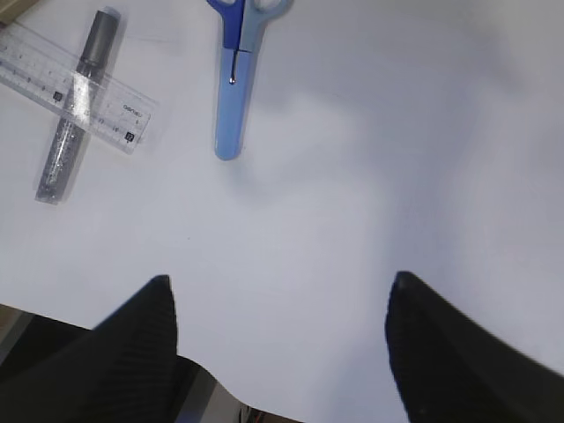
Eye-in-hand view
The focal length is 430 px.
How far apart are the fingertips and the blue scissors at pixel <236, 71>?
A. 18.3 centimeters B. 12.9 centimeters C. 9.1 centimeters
A. 18.3 centimeters
